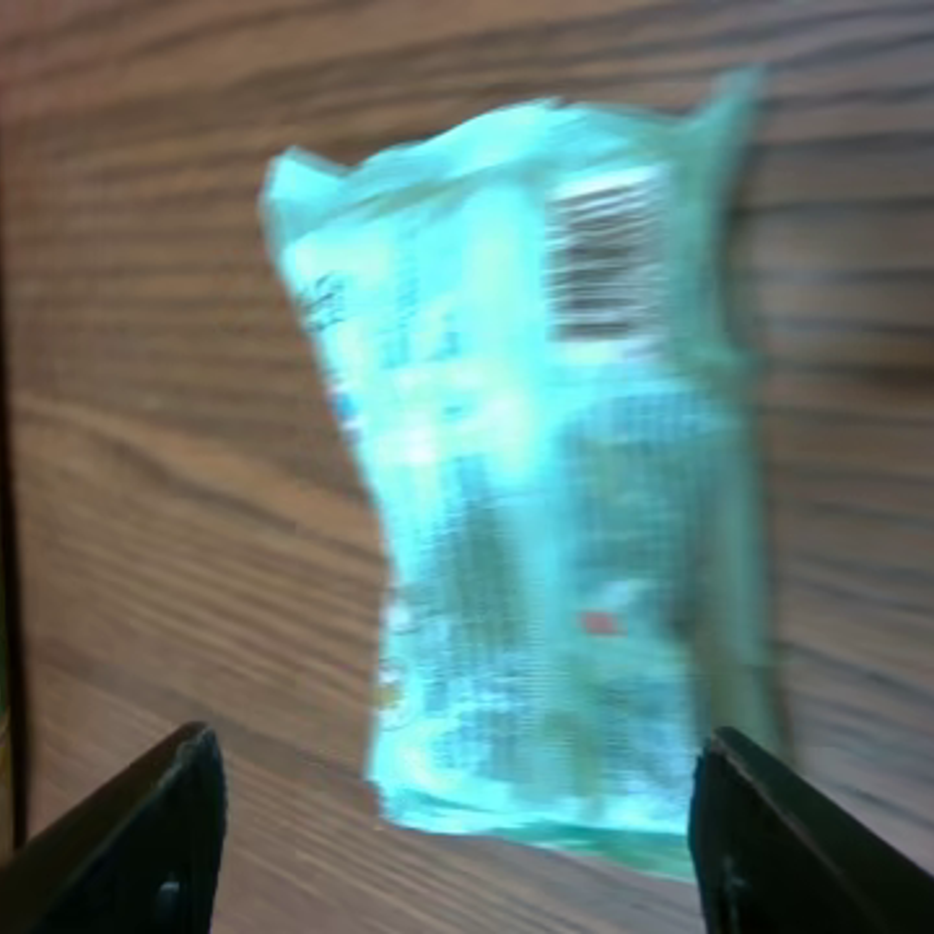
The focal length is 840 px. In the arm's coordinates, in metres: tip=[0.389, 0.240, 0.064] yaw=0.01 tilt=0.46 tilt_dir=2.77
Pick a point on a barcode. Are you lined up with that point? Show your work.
Barcode: pixel (608, 208)
Where the gripper would land: (580, 605)
Error right in the image: about 0.002 m
Error up in the image: about 0.063 m
Image right, in the arm's axes = (cos(yaw), sin(yaw)) = (cos(0.01), sin(0.01)) = (1.000, 0.010)
Image up, in the arm's axes = (-sin(yaw), cos(yaw)) = (-0.010, 1.000)
Move = error right * image right + error up * image up = 0.002 * (1.000, 0.010) + 0.063 * (-0.010, 1.000) = (0.001, 0.063) m
Target = tip + move = (0.389, 0.240) + (0.001, 0.063) = (0.390, 0.303) m
Length of the move = sqrt(0.001^2 + 0.063^2) = 0.063 m
Lined up (within 0.02 m)? 0.063 >= 0.02, so no
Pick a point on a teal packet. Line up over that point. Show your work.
Teal packet: pixel (499, 260)
Where the gripper would land: (580, 605)
Error right in the image: about -0.014 m
Error up in the image: about 0.055 m
Image right, in the arm's axes = (cos(yaw), sin(yaw)) = (cos(0.01), sin(0.01)) = (1.000, 0.010)
Image up, in the arm's axes = (-sin(yaw), cos(yaw)) = (-0.010, 1.000)
Move = error right * image right + error up * image up = -0.014 * (1.000, 0.010) + 0.055 * (-0.010, 1.000) = (-0.015, 0.055) m
Target = tip + move = (0.389, 0.240) + (-0.015, 0.055) = (0.374, 0.295) m
Length of the move = sqrt((-0.015)^2 + 0.055^2) = 0.057 m
Lined up already (within 0.02 m)? 0.057 >= 0.02, so no
